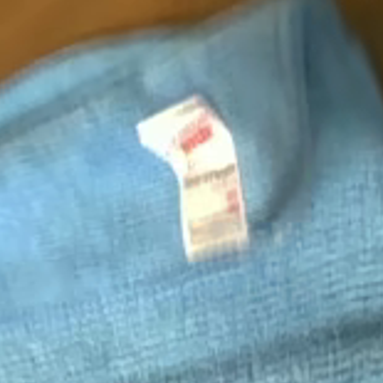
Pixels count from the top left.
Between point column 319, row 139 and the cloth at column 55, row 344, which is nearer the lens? I'd say point column 319, row 139.
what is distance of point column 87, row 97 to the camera 21.8 cm, roughly.
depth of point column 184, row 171 Looks like 19.5 cm.
